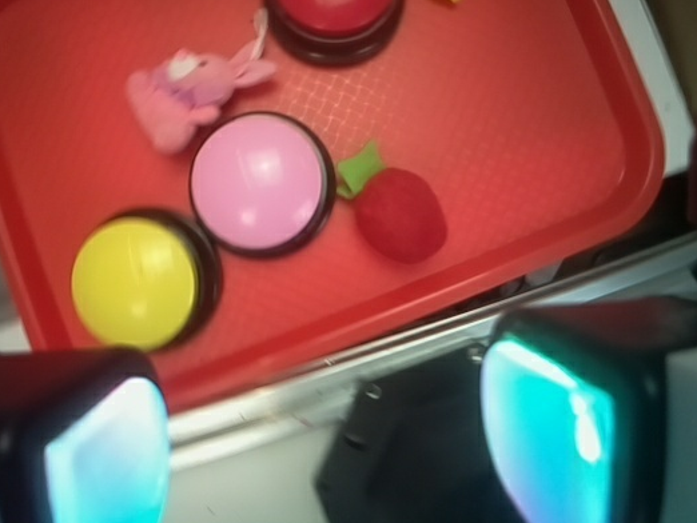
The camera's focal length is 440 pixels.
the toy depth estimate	9.5 inches
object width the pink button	3.0 inches
